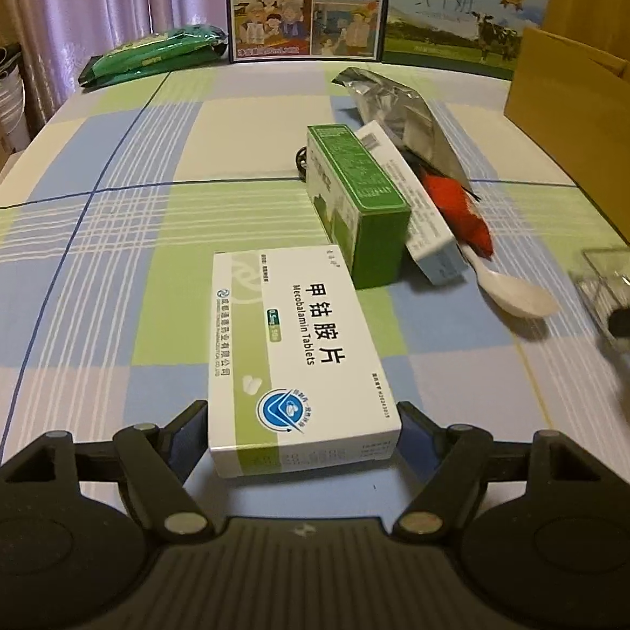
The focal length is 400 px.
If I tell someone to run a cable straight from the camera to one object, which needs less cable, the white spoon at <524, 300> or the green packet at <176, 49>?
The white spoon.
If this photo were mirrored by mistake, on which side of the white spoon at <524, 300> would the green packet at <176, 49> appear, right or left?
Right.
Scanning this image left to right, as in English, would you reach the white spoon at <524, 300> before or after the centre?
After.
